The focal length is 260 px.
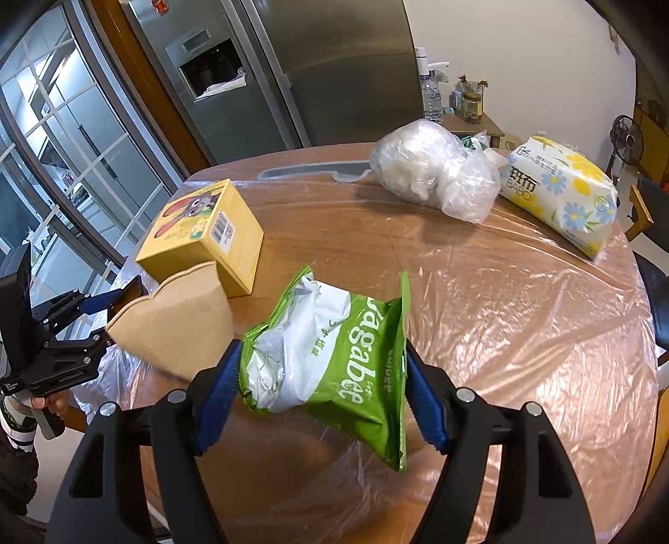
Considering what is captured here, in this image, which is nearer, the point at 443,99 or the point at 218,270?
the point at 218,270

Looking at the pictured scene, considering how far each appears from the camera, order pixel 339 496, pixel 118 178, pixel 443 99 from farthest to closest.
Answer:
1. pixel 443 99
2. pixel 118 178
3. pixel 339 496

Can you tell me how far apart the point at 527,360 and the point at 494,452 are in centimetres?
6.4

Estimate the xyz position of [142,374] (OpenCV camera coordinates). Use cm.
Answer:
(-18.3, 9.4, 20.2)

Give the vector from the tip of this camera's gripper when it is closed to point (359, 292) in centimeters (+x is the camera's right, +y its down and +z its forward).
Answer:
(2.6, -2.9, 6.0)

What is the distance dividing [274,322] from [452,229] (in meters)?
0.167

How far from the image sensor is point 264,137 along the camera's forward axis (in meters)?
0.853

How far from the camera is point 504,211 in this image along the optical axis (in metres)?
0.189

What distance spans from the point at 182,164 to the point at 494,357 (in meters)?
1.302

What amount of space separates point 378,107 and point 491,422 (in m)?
0.922

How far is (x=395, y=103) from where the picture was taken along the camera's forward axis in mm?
688

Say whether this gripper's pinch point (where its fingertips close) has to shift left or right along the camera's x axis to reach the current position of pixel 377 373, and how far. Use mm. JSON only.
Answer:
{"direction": "right", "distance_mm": 22}

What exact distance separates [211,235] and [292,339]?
0.107 metres

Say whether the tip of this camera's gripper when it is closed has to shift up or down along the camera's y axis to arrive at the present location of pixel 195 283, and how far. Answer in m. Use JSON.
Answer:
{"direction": "up", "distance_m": 0.036}

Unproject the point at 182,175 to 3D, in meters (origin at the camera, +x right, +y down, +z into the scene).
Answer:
(-0.674, -0.512, 1.033)

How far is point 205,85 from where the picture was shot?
0.689 m

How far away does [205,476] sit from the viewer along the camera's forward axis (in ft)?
0.447

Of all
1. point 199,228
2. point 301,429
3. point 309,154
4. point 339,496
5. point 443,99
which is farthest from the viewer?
point 443,99

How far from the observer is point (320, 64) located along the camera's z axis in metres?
0.595

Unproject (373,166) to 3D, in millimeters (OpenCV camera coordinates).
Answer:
(47, -106, 217)

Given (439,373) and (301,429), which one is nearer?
(439,373)

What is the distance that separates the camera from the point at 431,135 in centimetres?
17.5

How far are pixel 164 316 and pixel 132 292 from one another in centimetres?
11.3

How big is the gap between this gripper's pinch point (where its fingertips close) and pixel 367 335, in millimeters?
29

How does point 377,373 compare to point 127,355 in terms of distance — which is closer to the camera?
point 377,373

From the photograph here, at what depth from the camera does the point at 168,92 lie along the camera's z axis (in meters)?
0.704

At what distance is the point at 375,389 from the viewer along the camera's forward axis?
0.312ft
